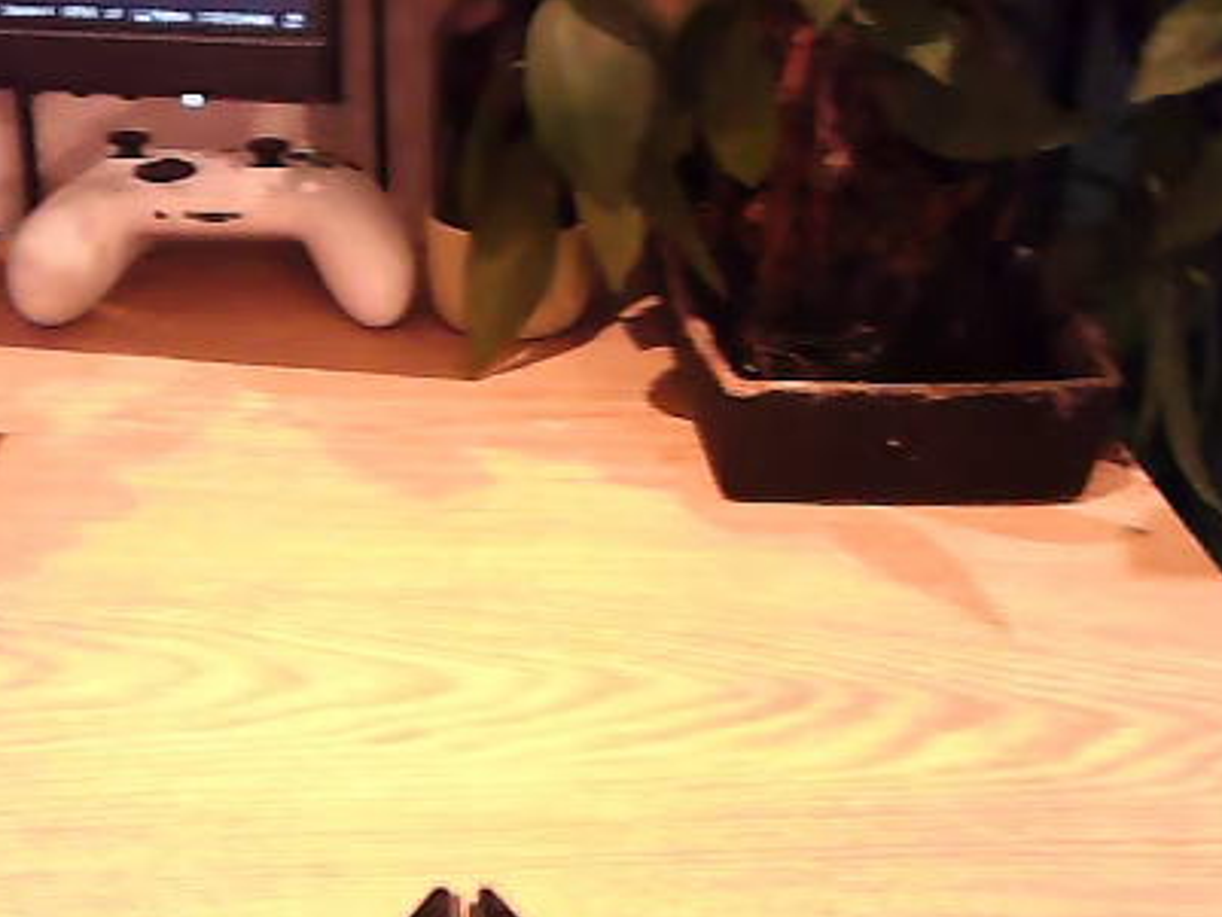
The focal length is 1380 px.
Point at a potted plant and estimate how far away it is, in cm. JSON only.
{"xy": [860, 120], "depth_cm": 43.8}
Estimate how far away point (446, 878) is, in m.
0.31
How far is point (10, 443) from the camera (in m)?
0.47
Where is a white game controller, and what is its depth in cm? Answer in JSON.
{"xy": [278, 190], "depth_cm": 54.8}
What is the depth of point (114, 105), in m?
0.58
